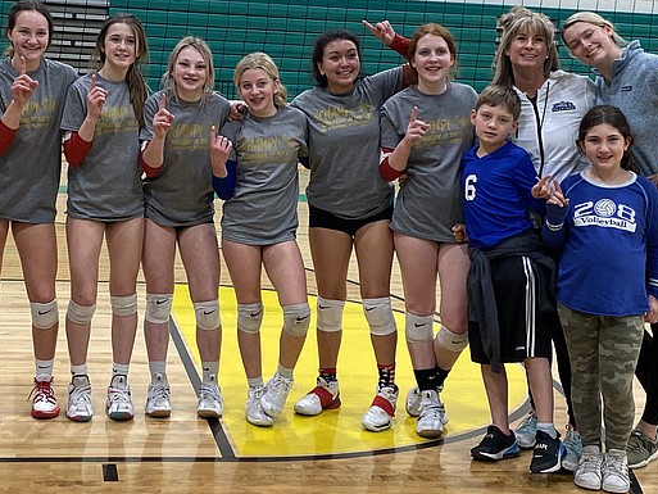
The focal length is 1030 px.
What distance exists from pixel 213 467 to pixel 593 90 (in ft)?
6.26

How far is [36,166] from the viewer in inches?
142

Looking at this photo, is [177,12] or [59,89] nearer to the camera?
[59,89]

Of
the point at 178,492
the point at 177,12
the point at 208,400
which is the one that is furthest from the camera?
the point at 177,12

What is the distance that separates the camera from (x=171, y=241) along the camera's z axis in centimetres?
376

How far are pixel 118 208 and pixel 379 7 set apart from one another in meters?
12.5

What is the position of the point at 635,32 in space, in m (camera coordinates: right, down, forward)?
(4.66, -3.30, 16.21)

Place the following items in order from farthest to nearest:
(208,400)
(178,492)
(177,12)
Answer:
(177,12) > (208,400) > (178,492)

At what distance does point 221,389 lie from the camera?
438cm

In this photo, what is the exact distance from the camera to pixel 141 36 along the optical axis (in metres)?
3.61

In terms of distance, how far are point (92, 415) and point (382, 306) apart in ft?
3.87

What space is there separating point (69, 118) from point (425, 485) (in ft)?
5.70

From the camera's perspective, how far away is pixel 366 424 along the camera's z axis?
4.01m

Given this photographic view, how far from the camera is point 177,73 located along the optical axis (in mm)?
3655

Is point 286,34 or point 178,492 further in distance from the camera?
point 286,34

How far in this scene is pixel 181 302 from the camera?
6.02 meters

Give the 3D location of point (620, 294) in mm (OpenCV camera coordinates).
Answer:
(926, 146, 3468)

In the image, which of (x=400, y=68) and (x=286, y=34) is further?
(x=286, y=34)

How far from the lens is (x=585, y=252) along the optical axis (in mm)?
3487

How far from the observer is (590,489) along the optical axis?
12.0 feet

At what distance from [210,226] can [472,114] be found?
1045 mm

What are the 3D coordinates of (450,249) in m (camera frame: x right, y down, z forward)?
(0.43, 0.00, 3.80)

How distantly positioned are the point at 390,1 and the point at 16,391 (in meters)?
12.3
